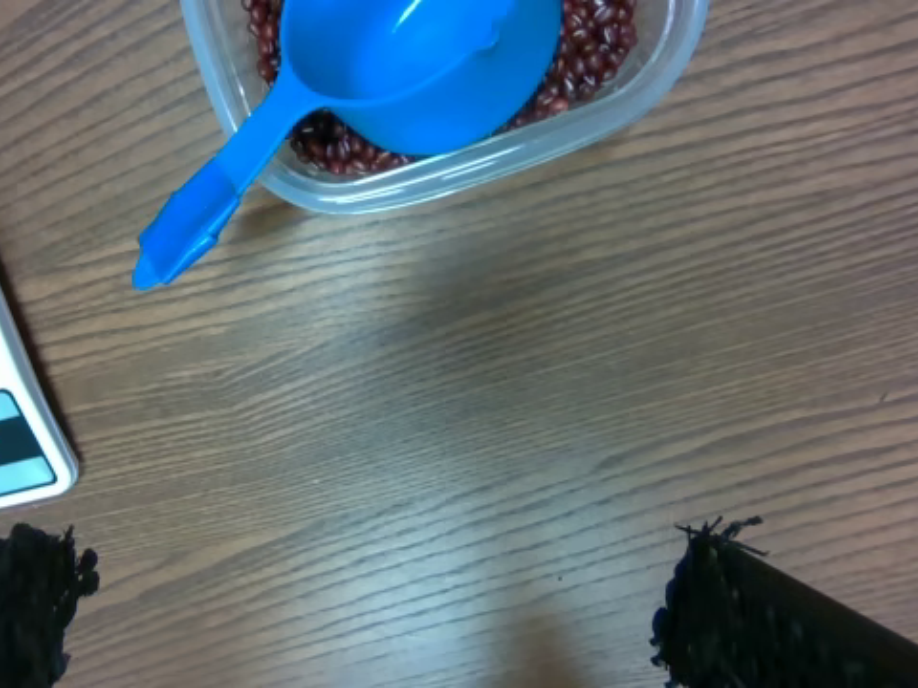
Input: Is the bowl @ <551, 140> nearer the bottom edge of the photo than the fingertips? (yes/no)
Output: No
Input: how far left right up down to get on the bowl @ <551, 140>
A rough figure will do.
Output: 6 cm right; 5 cm up
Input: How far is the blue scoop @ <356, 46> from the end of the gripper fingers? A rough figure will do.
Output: Roughly 17 cm
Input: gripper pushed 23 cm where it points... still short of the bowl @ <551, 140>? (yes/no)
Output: No
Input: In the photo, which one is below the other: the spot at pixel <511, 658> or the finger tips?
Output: The spot at pixel <511, 658>
